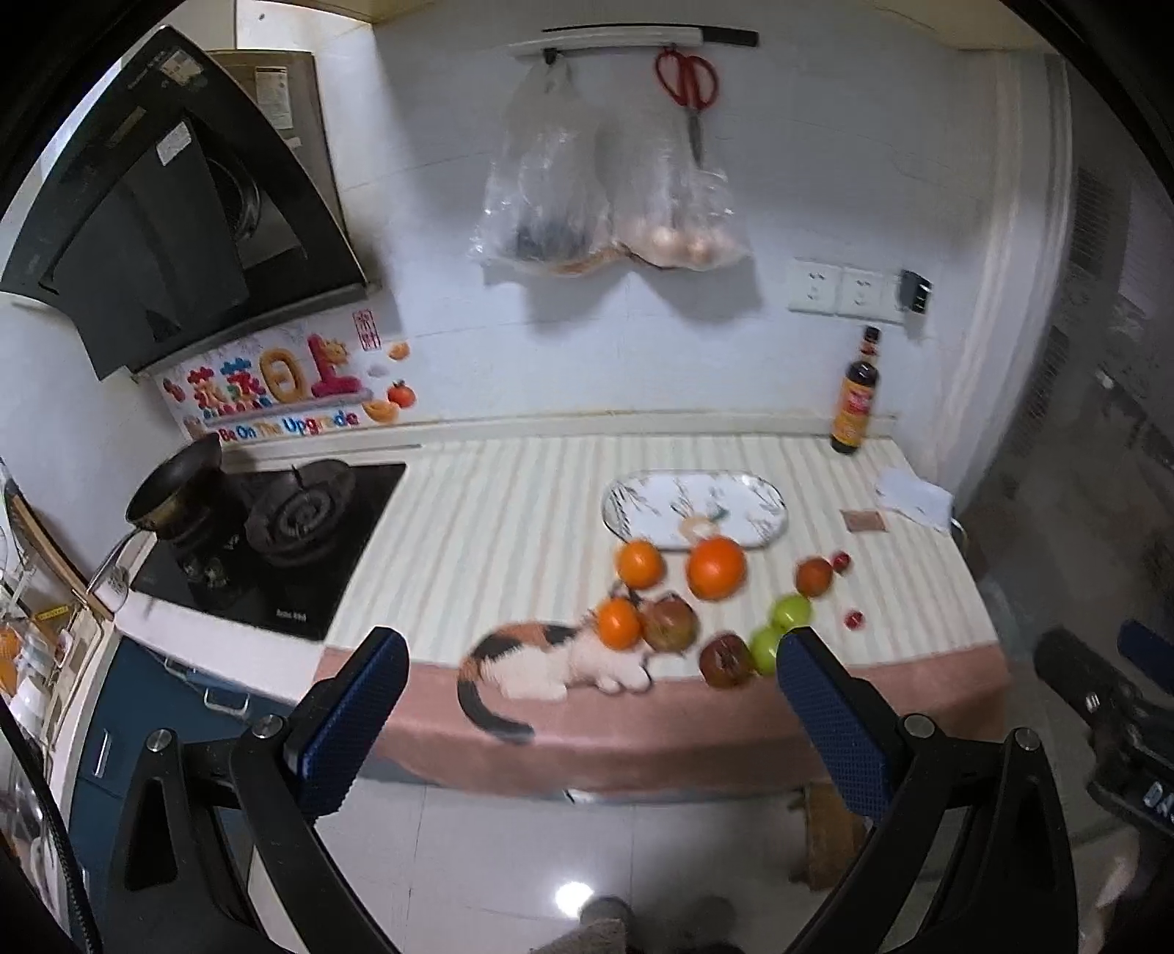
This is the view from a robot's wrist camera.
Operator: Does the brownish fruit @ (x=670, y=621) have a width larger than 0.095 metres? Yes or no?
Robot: No
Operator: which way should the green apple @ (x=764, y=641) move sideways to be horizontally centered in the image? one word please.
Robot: Left
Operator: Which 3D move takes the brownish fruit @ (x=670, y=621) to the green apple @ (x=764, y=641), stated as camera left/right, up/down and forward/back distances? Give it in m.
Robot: Right: 0.107 metres / down: 0.023 metres / back: 0.026 metres
